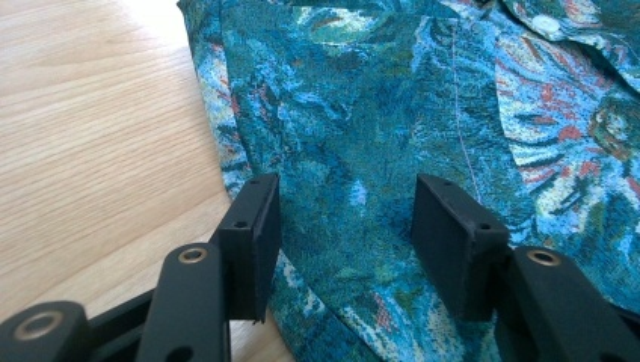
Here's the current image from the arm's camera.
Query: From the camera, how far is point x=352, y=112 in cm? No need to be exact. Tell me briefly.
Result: Depth: 12 centimetres.
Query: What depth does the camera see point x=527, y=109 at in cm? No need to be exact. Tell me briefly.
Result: 12 centimetres or so.
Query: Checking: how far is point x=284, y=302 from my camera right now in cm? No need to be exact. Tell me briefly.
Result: Somewhere near 8 centimetres.
